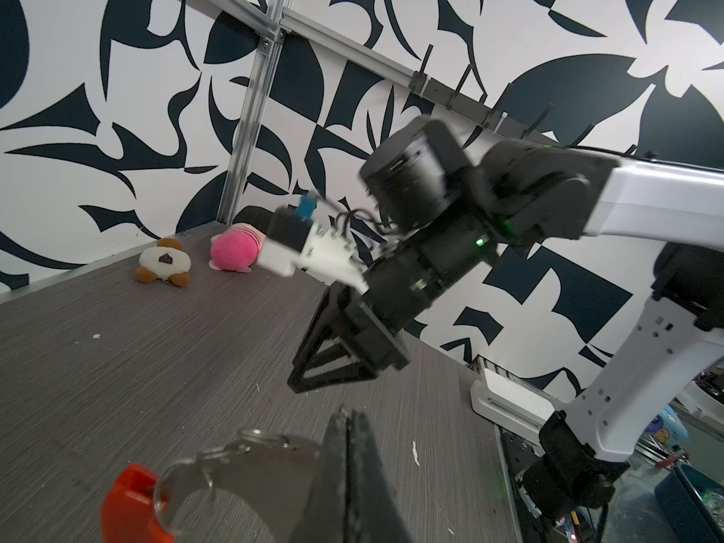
The z-distance from the camera to the spot at [654, 139] is 56.5cm.
From where the picture was taken, the spot at [389, 298] is about 24.3cm away.
Ranking the spot at [129, 125] and the spot at [192, 116] by depth, the farther comes out as the spot at [192, 116].
In camera coordinates, the spot at [626, 402] has a depth of 37.6cm.
The actual distance between the spot at [122, 331] and the spot at [654, 139] is close to 91.8cm.
Looking at the spot at [480, 142] and the spot at [122, 331], what sits nearer the lens is the spot at [122, 331].
The 3D distance between the spot at [129, 125] and the spot at [192, 116] comes to 12.9cm.
The segment joining the spot at [480, 142] and the spot at [626, 402] has a length of 46.8cm.
